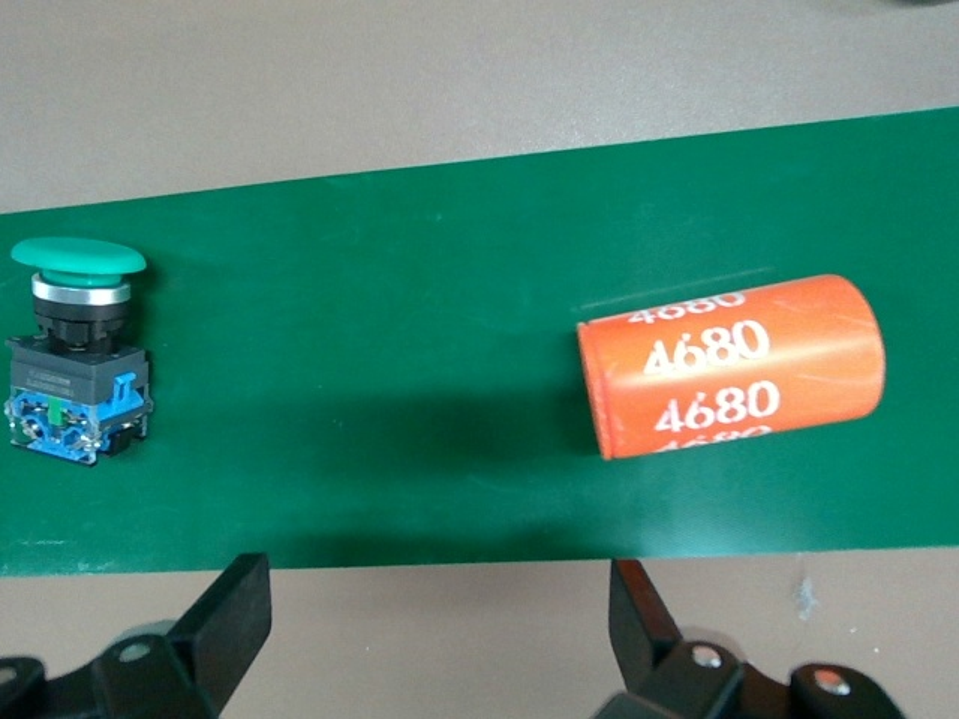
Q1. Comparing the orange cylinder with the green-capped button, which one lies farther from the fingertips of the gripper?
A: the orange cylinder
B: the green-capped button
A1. B

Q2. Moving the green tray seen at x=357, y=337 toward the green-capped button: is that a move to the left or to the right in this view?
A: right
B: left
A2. B

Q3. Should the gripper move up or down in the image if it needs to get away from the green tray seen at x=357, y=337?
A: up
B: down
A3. B

